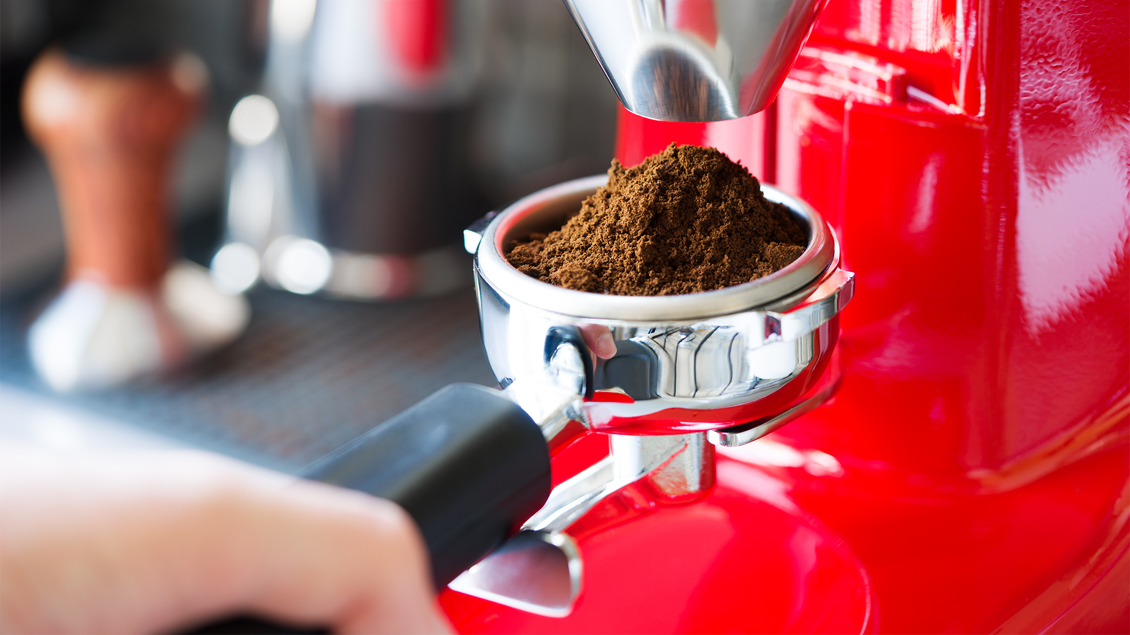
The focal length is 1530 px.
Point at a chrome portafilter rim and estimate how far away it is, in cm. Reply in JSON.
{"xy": [645, 306], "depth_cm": 30.0}
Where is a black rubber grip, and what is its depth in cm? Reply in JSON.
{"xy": [440, 478], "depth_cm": 28.2}
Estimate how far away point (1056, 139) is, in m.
0.364
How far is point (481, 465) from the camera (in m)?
0.287
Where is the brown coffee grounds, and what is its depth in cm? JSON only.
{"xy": [666, 230], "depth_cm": 33.0}
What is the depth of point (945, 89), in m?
0.361
